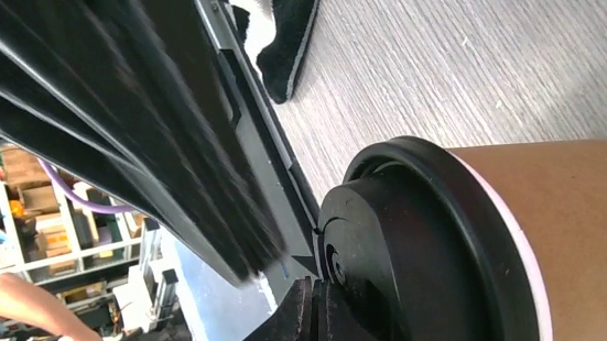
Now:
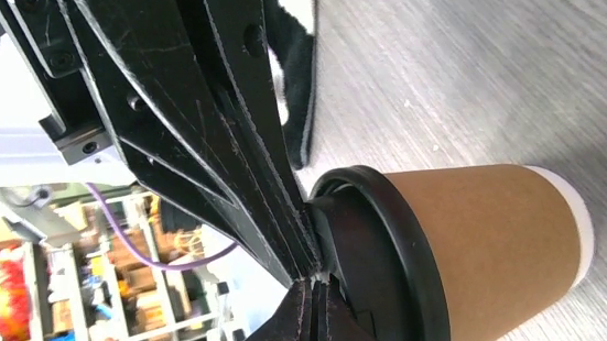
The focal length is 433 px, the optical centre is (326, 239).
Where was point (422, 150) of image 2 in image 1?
[476, 104]
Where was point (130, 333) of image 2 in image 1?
[27, 259]
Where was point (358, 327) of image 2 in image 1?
on the gripper
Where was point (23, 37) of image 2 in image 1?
out of view
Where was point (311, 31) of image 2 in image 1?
out of view
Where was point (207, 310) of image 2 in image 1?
[118, 238]
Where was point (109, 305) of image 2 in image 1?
[0, 226]
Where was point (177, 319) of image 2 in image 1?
[84, 246]
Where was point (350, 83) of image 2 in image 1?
[376, 3]
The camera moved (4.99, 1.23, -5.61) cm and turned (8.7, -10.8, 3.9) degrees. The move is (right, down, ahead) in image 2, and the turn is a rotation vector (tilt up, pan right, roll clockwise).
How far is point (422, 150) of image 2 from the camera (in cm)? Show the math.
Same point in image 1: (476, 104)
Lens distortion: small
Corrected for the turn = (476, 104) rotated by (-8.7, 10.8, -3.9) degrees = (559, 152)
Shift in x = 559 - 422 = 137 px
Pixels from centre = 559 - 326 = 233 px
Depth = (focal length × move right - pixels from centre × move ahead) / shift = (433 × 4.99 - 233 × (-5.61)) / 137 = (2160.67 - (-1307.13)) / 137 = 3467.8 / 137 = 25.3 cm
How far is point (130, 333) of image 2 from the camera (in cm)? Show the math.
Same point in image 1: (27, 259)
Lens distortion: small
Corrected for the turn = (27, 259) rotated by (-8.7, 10.8, -3.9) degrees = (134, 337)
Shift in x = 134 - 130 = 4 px, too small to triangulate
Estimated depth ≈ 363.4 cm
